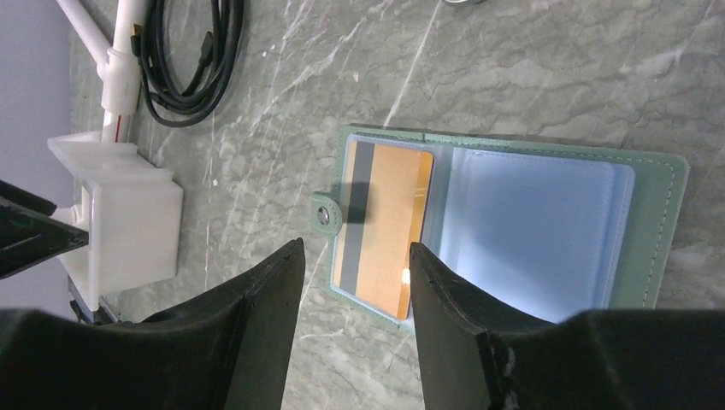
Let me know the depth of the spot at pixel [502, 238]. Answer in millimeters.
155 mm
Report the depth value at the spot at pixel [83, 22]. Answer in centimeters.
48.5 cm
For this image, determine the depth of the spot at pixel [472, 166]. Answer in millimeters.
163 mm
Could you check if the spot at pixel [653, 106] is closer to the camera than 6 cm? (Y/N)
N
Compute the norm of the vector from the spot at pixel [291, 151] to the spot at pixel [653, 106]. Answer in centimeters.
19.7 cm
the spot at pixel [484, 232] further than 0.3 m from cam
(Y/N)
N
